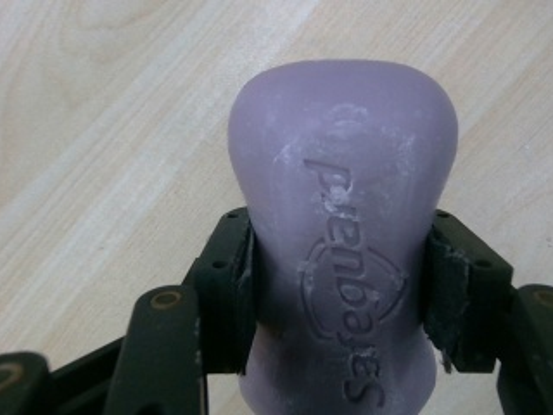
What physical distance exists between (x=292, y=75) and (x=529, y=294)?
0.186 ft

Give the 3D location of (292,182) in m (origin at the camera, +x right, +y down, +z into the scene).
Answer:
(0.003, -0.004, 0.065)

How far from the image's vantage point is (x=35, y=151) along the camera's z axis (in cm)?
16.8

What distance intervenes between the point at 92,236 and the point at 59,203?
0.065 ft

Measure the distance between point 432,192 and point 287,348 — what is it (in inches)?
1.61

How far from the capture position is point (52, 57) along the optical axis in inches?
6.46

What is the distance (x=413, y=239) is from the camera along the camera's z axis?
2.68 inches

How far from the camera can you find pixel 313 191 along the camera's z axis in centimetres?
6.4

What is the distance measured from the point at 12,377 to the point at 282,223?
0.044m

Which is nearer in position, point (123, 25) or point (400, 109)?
point (400, 109)

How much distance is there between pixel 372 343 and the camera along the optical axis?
70 mm

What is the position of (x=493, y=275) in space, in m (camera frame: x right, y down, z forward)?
(0.038, 0.012, 0.063)

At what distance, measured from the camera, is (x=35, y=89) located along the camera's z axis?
166 mm

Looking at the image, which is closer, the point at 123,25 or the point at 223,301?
the point at 223,301

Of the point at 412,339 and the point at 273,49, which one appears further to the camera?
the point at 273,49

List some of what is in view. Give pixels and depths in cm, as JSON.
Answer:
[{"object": "purple soap bar", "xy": [344, 234], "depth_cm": 6.5}]

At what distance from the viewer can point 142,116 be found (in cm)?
16.3

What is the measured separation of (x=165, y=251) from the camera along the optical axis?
0.547 ft
